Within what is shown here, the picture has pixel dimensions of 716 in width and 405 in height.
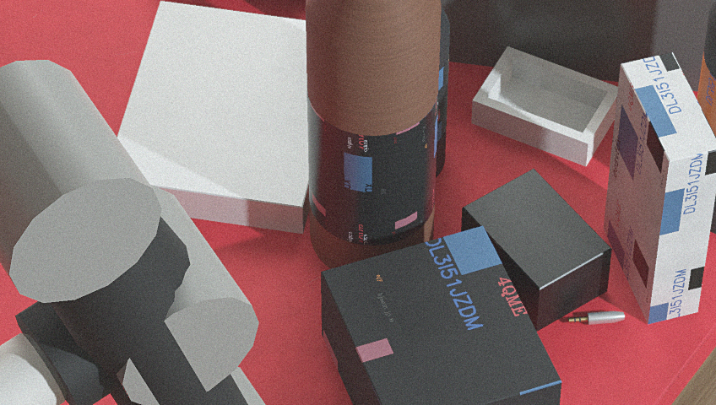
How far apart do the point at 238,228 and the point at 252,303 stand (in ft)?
0.225

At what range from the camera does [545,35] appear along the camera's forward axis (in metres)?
2.071

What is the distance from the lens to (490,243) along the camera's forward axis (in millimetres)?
1906

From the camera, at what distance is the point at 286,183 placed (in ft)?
6.541

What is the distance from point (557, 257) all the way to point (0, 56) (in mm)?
469

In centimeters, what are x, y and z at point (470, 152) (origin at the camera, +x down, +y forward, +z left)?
(-3.7, 205.3, -8.2)

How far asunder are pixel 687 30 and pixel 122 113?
41.8cm

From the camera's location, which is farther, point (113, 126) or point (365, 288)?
point (113, 126)

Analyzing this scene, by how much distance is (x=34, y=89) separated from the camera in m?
1.414

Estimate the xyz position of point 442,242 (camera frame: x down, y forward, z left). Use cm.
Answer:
(2.7, 190.6, -5.7)

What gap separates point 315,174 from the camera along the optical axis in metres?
1.924

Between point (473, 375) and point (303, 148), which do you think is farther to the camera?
point (303, 148)

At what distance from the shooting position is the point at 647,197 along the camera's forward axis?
188.4cm

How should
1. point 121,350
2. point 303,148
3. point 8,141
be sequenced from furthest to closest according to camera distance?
point 303,148
point 121,350
point 8,141

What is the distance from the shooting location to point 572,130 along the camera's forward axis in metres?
2.032

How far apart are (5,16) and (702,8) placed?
0.527 m

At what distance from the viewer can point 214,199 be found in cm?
199.1

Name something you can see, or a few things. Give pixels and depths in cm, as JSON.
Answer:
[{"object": "tray", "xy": [545, 105], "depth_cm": 207.7}]
